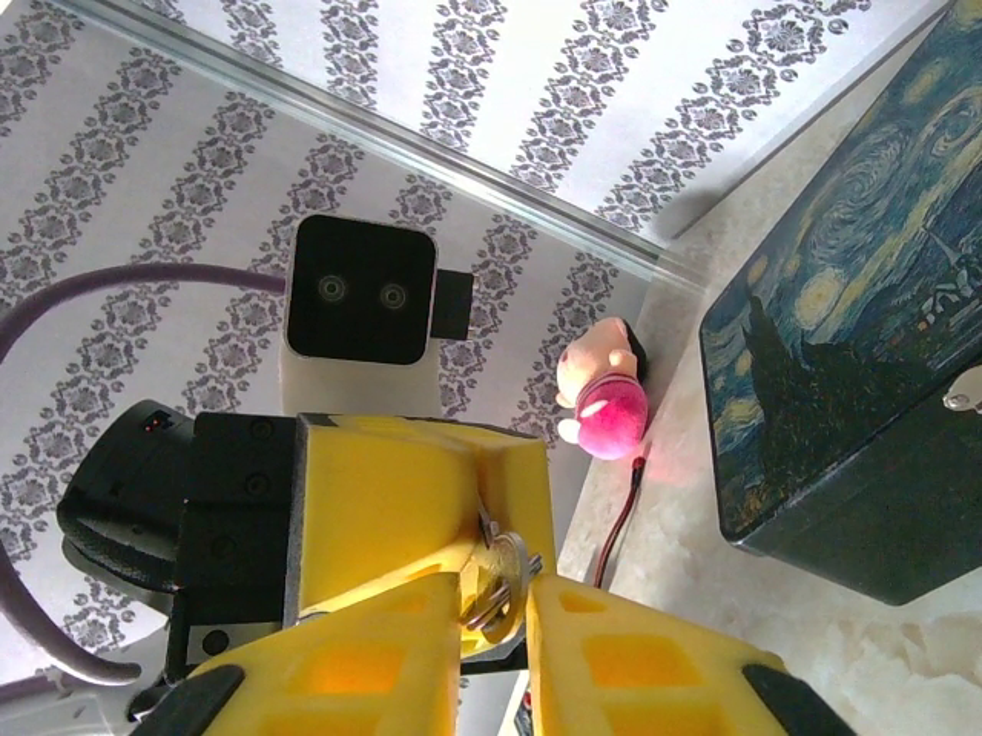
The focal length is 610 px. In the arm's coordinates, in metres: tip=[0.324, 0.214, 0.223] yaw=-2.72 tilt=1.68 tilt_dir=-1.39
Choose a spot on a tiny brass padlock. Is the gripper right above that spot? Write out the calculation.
Tiny brass padlock: at (497, 565)
Going straight down, the gripper lands at: (495, 602)
Gap right in the image ~ 0.004 m
Gap up in the image ~ 0.005 m
Image right, in the arm's axes = (cos(yaw), sin(yaw)) = (cos(-2.72), sin(-2.72)) = (-0.912, -0.409)
Image up, in the arm's axes = (-sin(yaw), cos(yaw)) = (0.409, -0.912)
Move = gap right * image right + gap up * image up = 0.004 * (-0.912, -0.409) + 0.005 * (0.409, -0.912) = (-0.002, -0.006) m
Target = tip + move = (0.324, 0.214) + (-0.002, -0.006) = (0.322, 0.208) m
Distance to move = sqrt((-0.002)**2 + (-0.006)**2) = 0.006 m
Lined up (within 0.02 m)? 0.006 < 0.02, so yes
